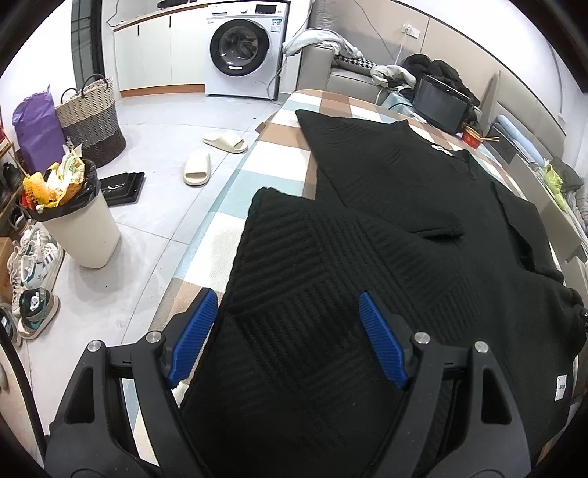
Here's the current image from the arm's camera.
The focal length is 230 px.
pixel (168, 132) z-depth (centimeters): 126
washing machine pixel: (243, 52)
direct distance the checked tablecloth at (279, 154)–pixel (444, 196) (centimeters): 21
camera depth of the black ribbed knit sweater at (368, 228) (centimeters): 16
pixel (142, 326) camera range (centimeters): 56
